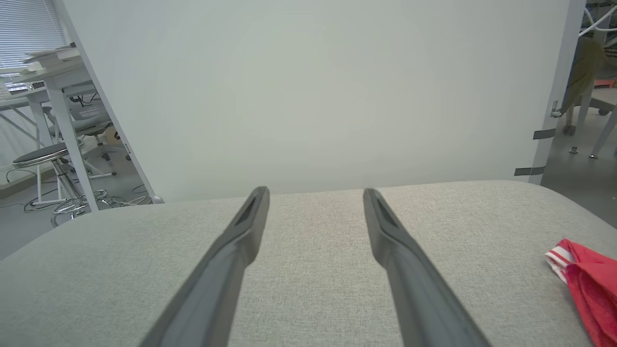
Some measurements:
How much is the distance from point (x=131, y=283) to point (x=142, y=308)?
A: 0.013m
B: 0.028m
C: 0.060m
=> C: 0.060m
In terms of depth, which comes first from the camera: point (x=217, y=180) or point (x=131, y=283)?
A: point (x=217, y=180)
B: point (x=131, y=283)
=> B: point (x=131, y=283)
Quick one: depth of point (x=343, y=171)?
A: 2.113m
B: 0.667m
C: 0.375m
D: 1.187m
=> B: 0.667m
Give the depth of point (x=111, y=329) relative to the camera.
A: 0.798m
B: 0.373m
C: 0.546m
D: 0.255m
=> D: 0.255m
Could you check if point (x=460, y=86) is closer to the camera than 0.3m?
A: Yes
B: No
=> B: No
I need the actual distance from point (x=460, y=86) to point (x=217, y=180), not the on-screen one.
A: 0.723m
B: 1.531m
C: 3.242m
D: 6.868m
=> A: 0.723m
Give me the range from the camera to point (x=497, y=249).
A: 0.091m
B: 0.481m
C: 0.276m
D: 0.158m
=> C: 0.276m
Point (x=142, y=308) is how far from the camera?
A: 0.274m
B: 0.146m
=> A: 0.274m
